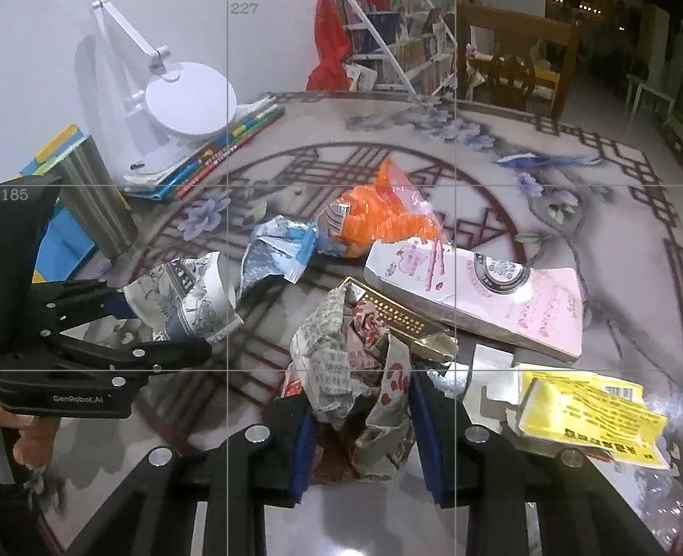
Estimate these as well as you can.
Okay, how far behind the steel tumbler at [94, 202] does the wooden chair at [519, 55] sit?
Approximately 16.1 inches.
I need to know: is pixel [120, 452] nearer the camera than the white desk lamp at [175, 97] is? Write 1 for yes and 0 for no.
1
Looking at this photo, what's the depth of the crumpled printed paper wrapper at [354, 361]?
About 3.8 inches from the camera.
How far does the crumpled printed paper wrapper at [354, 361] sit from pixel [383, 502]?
It's about 5.0 inches.
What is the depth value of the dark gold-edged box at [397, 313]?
7.5 inches, roughly.
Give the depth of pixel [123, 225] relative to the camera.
It's 14.7 inches away.
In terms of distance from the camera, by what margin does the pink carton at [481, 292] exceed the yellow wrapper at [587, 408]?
Approximately 2.5 inches.
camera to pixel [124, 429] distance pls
Roughly 8.4 inches.
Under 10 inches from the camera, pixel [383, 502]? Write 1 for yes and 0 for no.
1
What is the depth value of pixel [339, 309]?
3.9 inches.
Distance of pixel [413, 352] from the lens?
I'd estimate 7.0 inches.
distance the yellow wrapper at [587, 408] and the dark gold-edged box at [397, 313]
Around 5.1 inches.
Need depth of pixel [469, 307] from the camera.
Roughly 7.6 inches.
